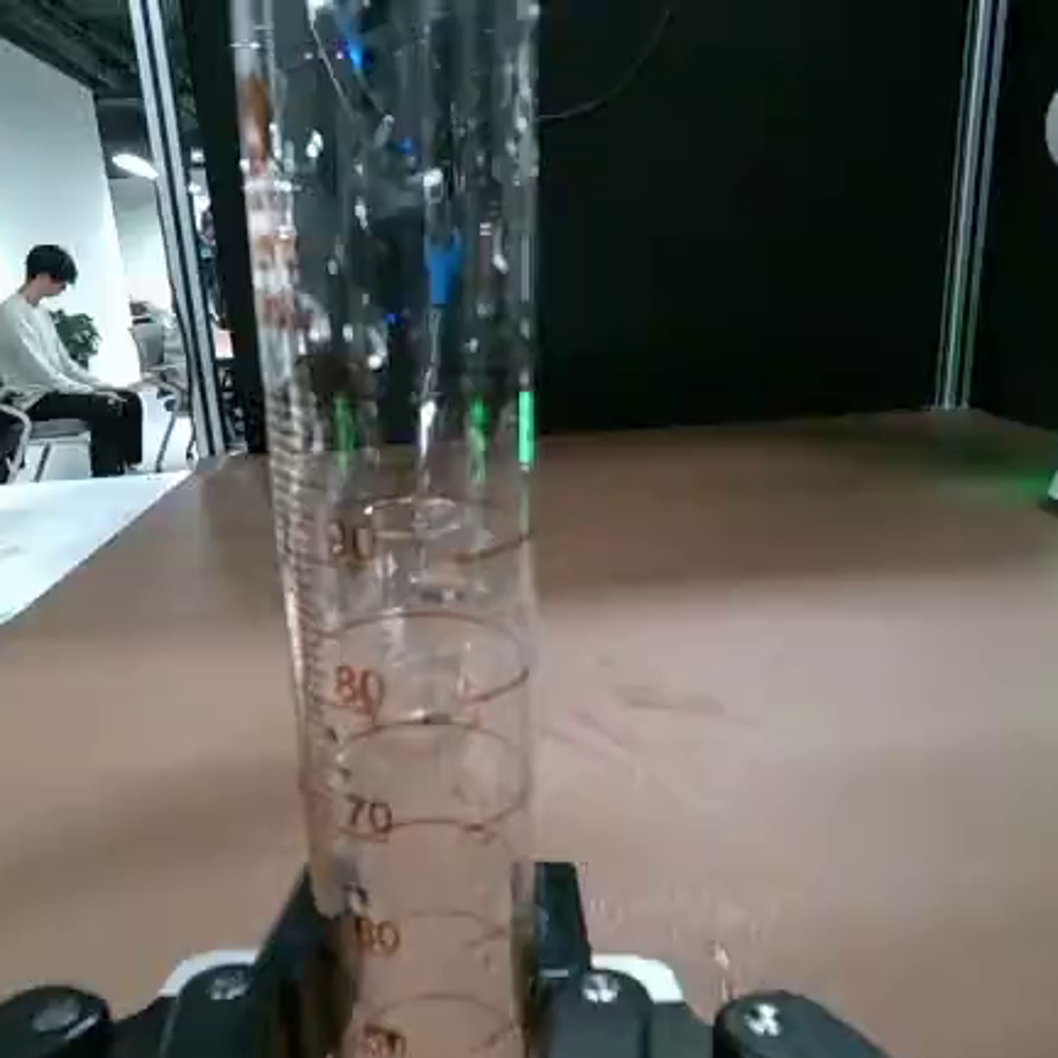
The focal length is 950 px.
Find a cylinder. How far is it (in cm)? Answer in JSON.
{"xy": [388, 135], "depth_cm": 8.8}
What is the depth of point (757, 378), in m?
1.487
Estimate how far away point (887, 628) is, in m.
0.641
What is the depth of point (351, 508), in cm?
9.9
